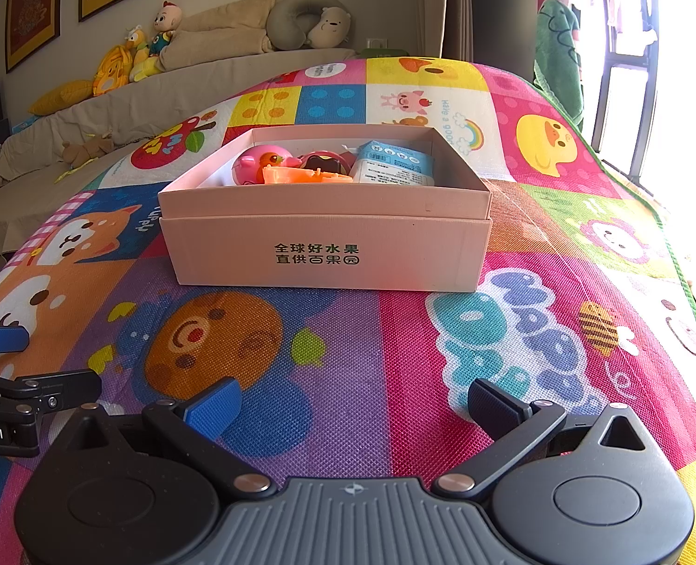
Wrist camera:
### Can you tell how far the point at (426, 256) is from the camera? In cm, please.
Looks like 19.4 centimetres.

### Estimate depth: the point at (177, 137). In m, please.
It's roughly 0.443 metres from the lens.

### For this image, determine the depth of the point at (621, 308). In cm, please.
It's about 19.6 centimetres away.

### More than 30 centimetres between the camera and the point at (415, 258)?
No.

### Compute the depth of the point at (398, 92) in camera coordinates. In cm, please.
The point at (398, 92) sits about 46.9 centimetres away.

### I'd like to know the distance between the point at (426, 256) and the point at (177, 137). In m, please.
Looks like 0.442 metres.

